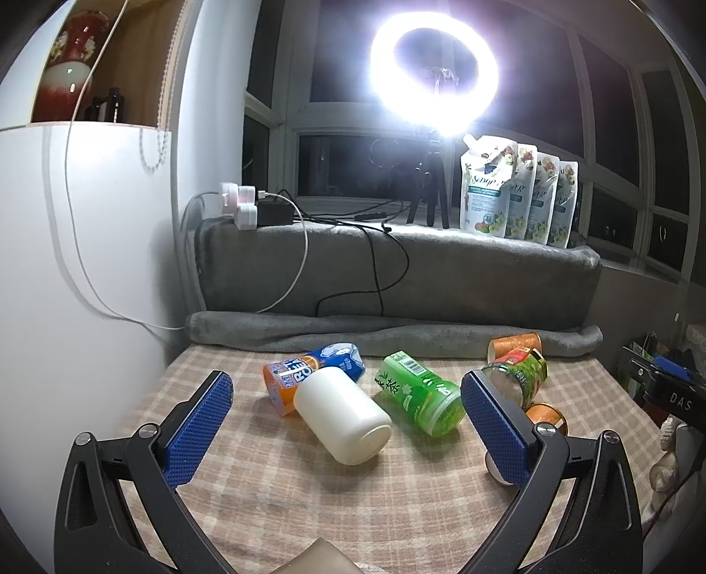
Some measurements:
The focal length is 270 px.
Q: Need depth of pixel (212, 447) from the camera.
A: ~23.9 centimetres
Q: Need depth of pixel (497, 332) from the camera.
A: ~41.0 centimetres
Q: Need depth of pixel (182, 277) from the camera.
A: ~45.1 centimetres
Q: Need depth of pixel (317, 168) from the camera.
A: ~108.6 centimetres
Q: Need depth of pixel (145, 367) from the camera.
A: ~35.0 centimetres
